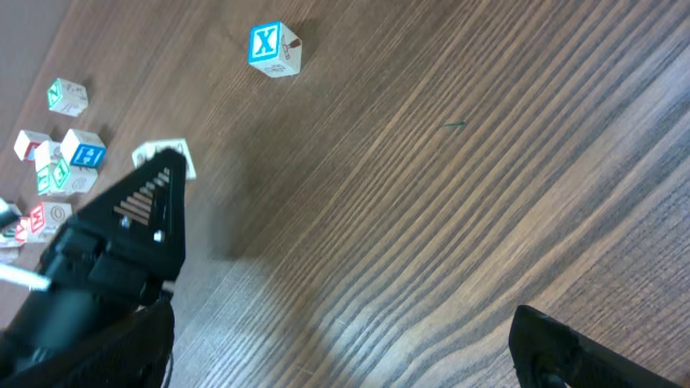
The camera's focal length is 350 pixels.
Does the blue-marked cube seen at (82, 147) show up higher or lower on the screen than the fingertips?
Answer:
Higher
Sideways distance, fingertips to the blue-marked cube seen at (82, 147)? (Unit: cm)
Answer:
Left: 28.9 centimeters
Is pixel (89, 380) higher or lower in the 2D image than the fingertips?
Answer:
Lower
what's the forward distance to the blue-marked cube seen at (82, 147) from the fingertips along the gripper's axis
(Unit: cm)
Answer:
About 29.5 centimeters
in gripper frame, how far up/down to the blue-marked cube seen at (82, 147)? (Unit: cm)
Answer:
Down: 4.1 centimeters
